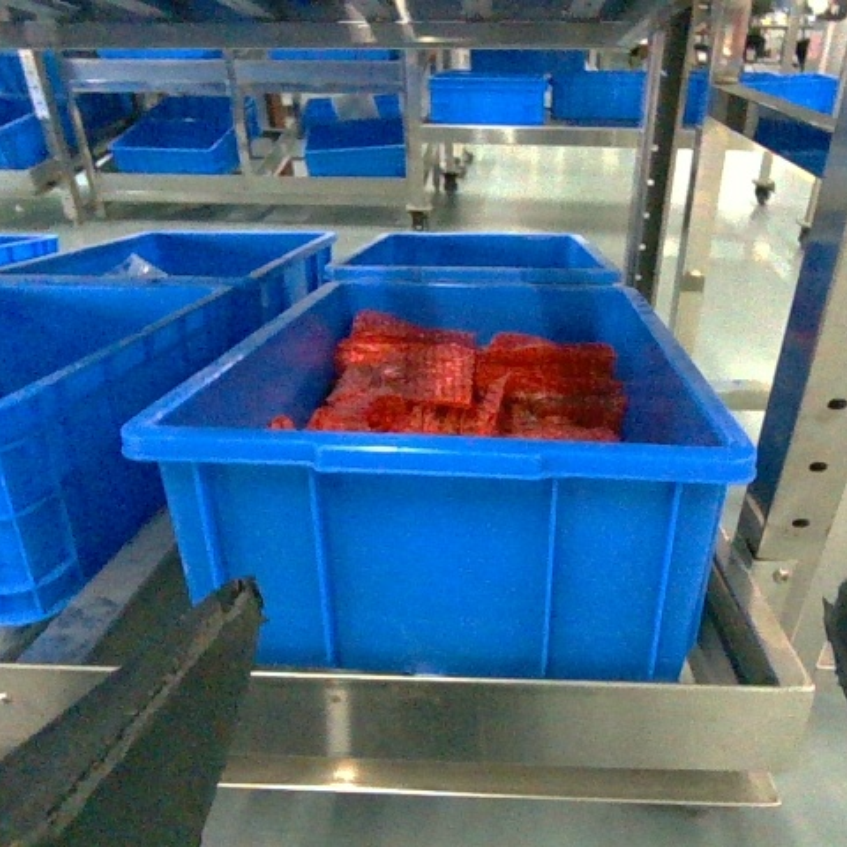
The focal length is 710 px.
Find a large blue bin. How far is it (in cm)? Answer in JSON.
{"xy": [406, 554], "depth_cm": 41.2}
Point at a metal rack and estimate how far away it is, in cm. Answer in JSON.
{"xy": [701, 742], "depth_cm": 43.7}
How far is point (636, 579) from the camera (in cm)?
41.1
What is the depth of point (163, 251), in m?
1.256
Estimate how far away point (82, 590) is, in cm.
49.4
